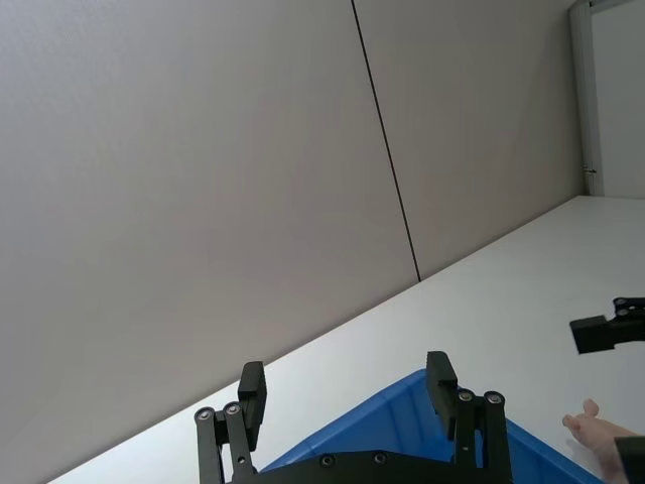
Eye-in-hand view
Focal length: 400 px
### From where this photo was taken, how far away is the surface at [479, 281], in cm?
60.0 cm.

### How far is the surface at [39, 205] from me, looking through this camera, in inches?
16.3 in.

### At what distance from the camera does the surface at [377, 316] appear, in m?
0.589 m.

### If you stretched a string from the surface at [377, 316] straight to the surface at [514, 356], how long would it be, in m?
0.204 m.

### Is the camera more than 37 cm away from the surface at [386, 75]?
Yes.

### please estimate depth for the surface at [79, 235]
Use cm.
43.4 cm.

